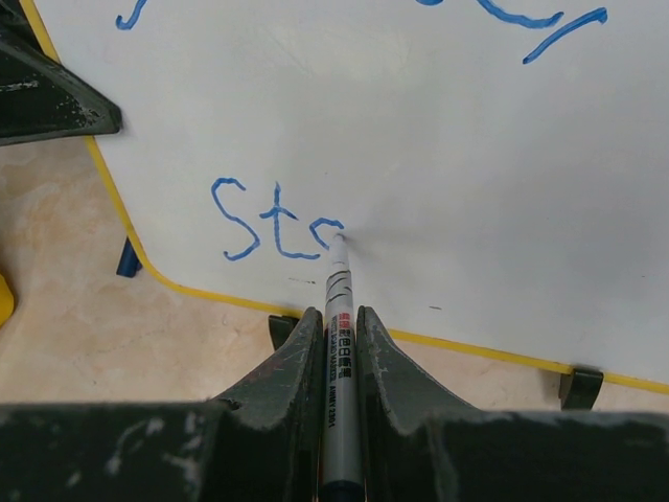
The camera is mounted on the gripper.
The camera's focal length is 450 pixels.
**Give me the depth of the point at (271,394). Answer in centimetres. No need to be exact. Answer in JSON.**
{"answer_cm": 8}

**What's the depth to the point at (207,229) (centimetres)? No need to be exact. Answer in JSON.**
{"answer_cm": 24}

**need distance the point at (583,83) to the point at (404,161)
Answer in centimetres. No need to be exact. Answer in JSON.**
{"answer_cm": 7}

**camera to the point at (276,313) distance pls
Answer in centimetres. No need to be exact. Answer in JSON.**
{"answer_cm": 27}

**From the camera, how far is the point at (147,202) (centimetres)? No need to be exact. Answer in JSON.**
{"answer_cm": 24}

